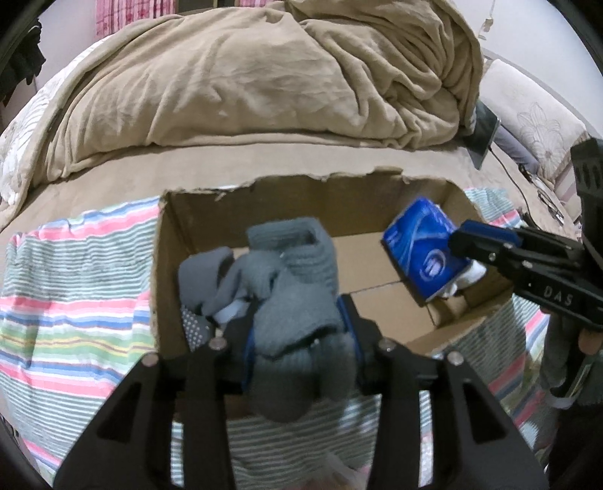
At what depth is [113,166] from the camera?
263mm

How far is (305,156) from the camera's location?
1.075 feet

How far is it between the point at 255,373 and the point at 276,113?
33.4 centimetres

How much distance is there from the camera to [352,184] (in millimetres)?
165

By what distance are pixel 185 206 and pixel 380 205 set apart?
154 mm

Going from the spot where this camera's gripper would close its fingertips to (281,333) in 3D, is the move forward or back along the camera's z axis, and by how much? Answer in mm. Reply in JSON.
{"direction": "back", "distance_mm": 50}

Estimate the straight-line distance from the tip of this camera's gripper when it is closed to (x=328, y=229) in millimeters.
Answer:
85

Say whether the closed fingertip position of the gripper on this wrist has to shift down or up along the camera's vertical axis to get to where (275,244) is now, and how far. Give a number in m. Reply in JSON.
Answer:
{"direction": "up", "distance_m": 0.035}

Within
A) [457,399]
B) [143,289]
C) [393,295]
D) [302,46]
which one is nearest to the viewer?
[457,399]

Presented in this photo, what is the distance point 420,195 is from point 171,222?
0.677 ft

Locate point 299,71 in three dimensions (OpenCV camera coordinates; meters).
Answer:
(-0.001, -0.254, 0.271)

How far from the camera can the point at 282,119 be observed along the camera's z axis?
1.037 feet

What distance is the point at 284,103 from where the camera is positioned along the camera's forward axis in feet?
0.968

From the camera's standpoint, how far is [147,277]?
160 millimetres

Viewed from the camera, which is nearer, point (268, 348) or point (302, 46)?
point (268, 348)

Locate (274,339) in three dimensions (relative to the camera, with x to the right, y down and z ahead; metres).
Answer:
(-0.009, 0.035, 0.079)

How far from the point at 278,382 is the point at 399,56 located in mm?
470

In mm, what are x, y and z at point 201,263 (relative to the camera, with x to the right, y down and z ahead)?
(-59, 12, 129)

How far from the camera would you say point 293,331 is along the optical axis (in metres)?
0.080

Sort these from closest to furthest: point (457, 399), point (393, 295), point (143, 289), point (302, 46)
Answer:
point (457, 399) → point (143, 289) → point (393, 295) → point (302, 46)

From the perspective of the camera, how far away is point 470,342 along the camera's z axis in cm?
16.3

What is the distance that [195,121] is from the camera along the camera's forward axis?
279mm

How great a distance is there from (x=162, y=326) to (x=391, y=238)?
19.0 cm

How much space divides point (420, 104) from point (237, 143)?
372 millimetres

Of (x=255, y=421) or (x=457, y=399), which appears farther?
(x=255, y=421)

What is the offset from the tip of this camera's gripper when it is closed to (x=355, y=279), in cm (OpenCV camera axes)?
(4.7, -0.5, 5.8)
